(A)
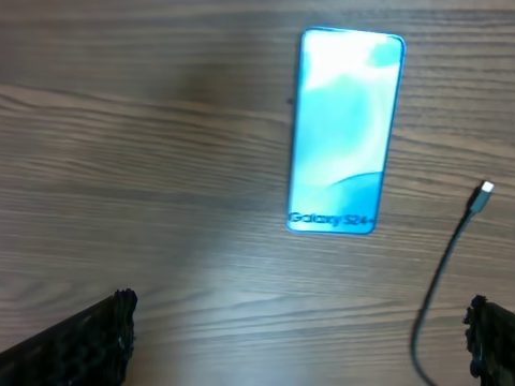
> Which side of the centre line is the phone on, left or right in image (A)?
Right.
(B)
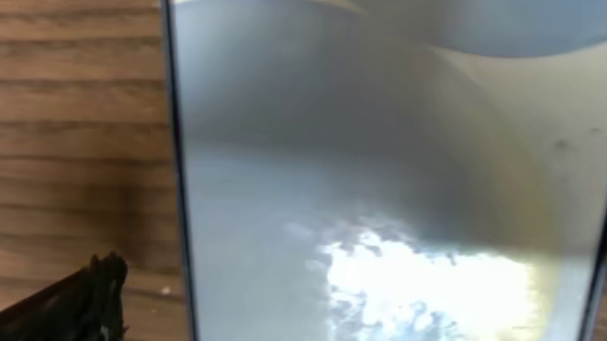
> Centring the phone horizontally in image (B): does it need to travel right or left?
Left.
